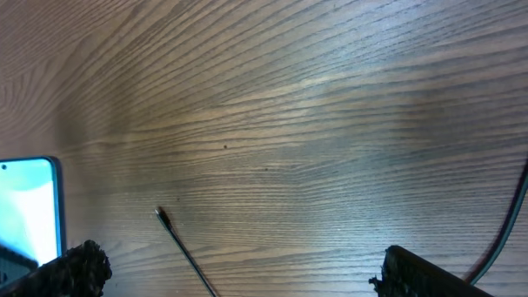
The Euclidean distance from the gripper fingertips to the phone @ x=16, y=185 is 183 millimeters.
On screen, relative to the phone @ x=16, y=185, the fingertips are lower.
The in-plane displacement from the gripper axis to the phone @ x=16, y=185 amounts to 157 millimeters to the left and 27 millimeters down.
